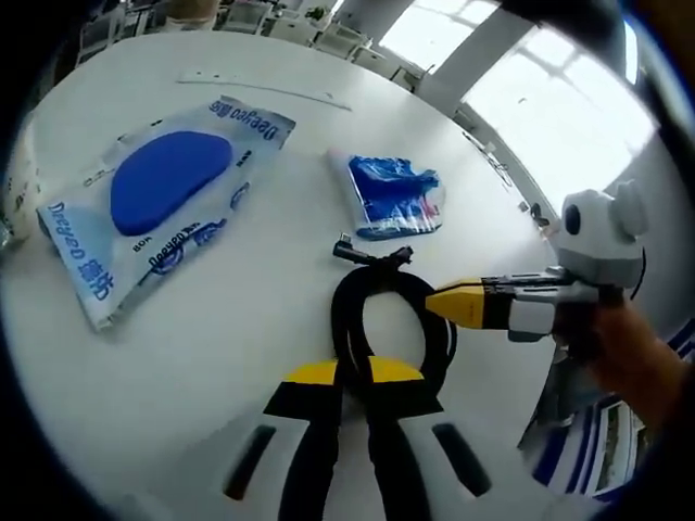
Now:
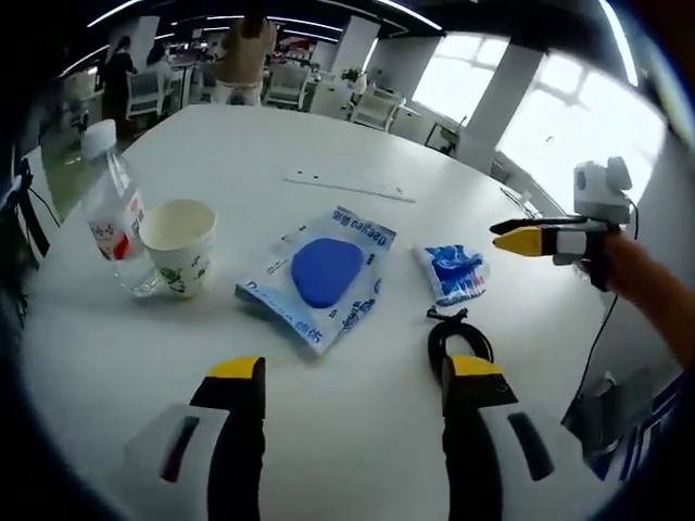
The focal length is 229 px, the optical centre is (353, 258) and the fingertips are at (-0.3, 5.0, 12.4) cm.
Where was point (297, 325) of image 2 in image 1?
[83, 266]
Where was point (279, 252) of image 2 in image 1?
[112, 157]
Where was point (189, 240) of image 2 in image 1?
out of view
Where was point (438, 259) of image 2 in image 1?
[362, 163]
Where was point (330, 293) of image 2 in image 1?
[153, 210]
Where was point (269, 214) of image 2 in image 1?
[134, 117]
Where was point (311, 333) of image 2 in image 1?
[100, 281]
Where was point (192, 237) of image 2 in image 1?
out of view
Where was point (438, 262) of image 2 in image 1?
[362, 165]
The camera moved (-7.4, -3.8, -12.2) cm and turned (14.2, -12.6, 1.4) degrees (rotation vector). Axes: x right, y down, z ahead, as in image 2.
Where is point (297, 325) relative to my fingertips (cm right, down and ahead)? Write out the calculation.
Match in image 1: (83, 266)
Lens distortion: too large to triangulate
Estimated depth ≈ 20.4 cm
Right of the camera ≈ -5.3 cm
Down from the camera ≈ 6.3 cm
Offset = (right, down, depth) - fingertips = (-5.3, 6.3, 20.4) - (-0.3, 5.0, 12.4) = (-5.0, 1.3, 8.0) cm
If I closed now, would that point be between the fingertips? no
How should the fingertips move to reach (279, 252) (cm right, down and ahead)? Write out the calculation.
Match in image 1: (112, 157)
Lens distortion: too large to triangulate
Estimated depth ≈ 25.8 cm
Right of the camera ≈ -8.7 cm
Down from the camera ≈ -0.7 cm
Offset = (right, down, depth) - fingertips = (-8.7, -0.7, 25.8) - (-0.3, 5.0, 12.4) = (-8.4, -5.7, 13.4) cm
If I closed now, would that point be between the fingertips? no
